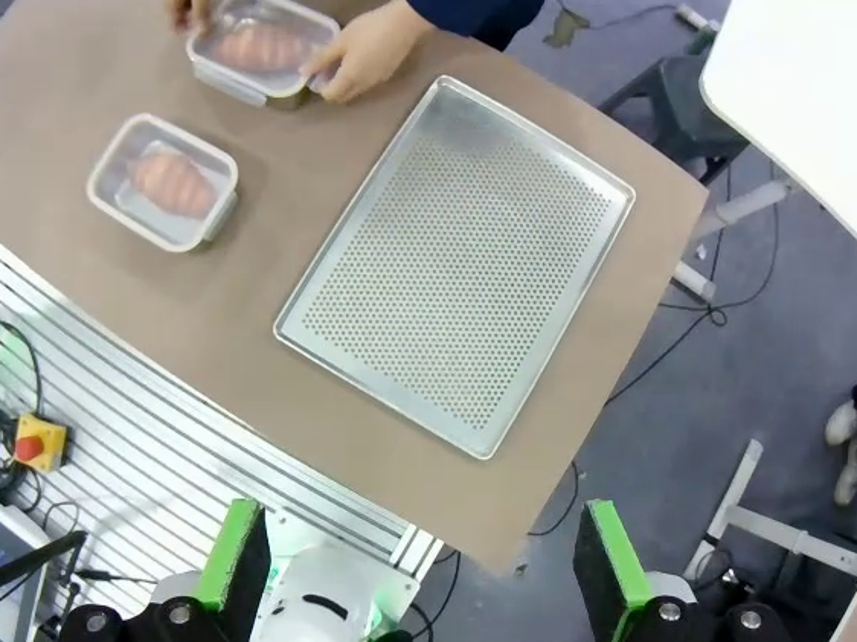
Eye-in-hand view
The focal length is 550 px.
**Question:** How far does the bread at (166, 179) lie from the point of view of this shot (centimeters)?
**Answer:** 61.1

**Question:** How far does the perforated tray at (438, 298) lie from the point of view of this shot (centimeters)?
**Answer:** 66.7

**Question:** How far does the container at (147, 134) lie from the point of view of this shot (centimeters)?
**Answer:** 62.2

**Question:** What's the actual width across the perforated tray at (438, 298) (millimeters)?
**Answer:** 307

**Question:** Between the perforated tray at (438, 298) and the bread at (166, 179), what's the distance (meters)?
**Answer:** 0.371

